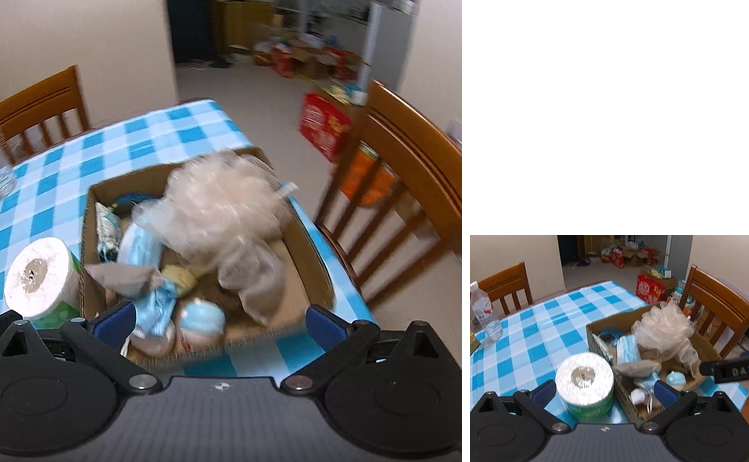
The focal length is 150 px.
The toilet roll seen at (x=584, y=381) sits 9.5 in from the camera.
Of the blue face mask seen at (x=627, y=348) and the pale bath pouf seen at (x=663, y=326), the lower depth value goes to the pale bath pouf.
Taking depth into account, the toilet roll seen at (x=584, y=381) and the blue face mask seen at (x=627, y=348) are 6.0 in apart.
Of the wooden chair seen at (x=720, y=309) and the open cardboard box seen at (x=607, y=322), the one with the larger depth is the wooden chair.
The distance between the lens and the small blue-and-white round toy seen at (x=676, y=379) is 11.5 in.
